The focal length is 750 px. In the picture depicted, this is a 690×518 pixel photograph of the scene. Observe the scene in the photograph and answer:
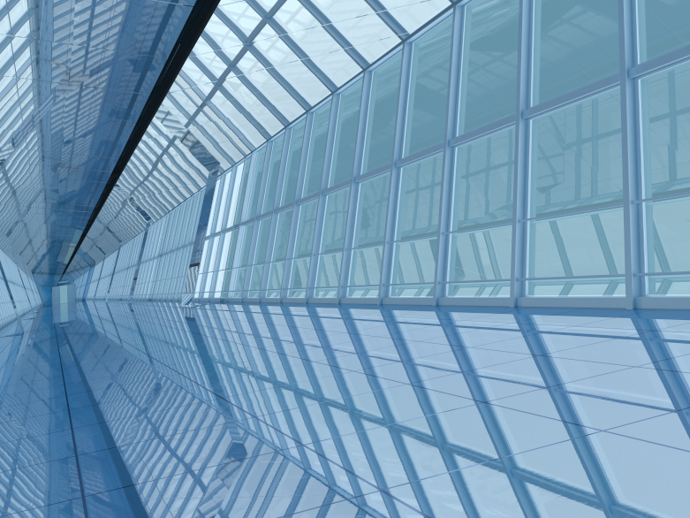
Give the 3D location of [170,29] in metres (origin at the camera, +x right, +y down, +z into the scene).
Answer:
(-2.02, -2.54, 8.29)

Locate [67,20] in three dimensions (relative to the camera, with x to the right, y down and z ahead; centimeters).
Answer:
(-318, -260, 811)

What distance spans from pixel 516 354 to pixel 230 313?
1199 centimetres

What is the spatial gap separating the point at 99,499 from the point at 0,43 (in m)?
7.29

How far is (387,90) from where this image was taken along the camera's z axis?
3822cm

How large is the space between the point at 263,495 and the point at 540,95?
143 ft

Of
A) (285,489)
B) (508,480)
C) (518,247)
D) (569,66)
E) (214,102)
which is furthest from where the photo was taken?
(569,66)

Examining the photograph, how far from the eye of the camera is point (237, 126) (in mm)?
17662

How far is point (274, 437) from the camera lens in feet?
14.3

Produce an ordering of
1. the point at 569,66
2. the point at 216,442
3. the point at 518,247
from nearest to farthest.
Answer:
the point at 216,442, the point at 518,247, the point at 569,66

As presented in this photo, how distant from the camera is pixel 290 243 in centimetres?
1890

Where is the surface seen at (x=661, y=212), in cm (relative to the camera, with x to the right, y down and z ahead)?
(1905, -282, 4719)

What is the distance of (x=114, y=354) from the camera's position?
36.3 ft

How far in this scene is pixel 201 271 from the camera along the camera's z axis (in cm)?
2464

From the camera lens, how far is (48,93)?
1140 cm

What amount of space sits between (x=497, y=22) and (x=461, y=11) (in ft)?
114

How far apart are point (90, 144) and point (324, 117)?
2285 centimetres

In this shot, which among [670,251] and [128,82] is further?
[670,251]

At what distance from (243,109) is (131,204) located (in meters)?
15.6

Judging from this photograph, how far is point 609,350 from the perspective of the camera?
17.9 ft

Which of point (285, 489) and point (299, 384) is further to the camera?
point (299, 384)

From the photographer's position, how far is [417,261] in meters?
35.0

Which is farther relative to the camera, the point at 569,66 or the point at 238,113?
the point at 569,66
